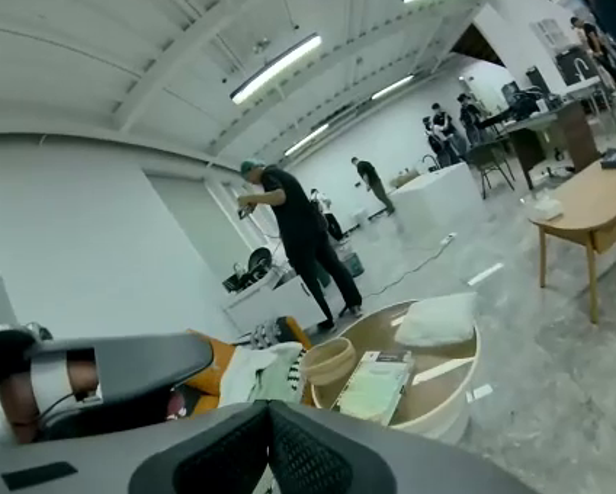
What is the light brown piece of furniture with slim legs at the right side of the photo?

It is a wooden table.

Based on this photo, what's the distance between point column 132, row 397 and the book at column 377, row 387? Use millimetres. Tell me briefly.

approx 620 mm

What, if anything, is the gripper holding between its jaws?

The gripper does not appear to be holding anything.

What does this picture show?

A tilted wrist-camera view of a bright white room with several people standing at work areas, and a round tub of household items just beyond the gripper.

